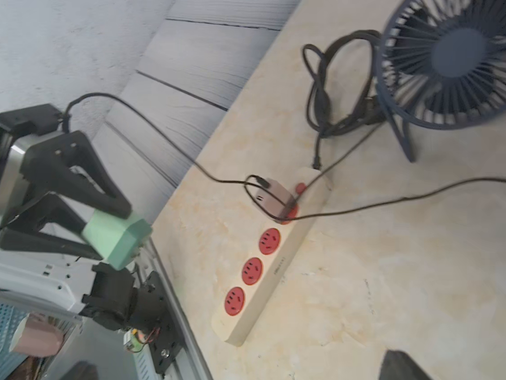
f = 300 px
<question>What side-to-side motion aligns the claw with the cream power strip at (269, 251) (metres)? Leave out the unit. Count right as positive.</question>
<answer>+0.06</answer>
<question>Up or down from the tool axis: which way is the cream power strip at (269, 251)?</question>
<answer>down</answer>
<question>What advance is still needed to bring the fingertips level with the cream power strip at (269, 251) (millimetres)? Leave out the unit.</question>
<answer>265</answer>
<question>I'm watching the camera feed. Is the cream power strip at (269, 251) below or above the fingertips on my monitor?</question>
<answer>above</answer>
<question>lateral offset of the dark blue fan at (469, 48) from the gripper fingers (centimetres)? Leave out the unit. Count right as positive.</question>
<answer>+21</answer>
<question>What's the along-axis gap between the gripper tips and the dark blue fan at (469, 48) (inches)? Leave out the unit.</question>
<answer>9</answer>
